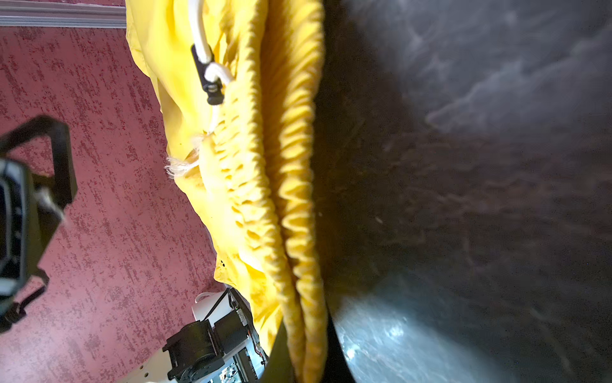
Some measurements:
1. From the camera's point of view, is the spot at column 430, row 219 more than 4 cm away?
Yes.
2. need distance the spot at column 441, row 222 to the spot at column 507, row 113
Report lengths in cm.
approx 3.0 cm
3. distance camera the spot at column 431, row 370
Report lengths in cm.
That's 8.3 cm.
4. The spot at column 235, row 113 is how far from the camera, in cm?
That's 8.2 cm.
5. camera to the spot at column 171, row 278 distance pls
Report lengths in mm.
Looks like 672 mm.
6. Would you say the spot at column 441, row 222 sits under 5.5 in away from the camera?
Yes.
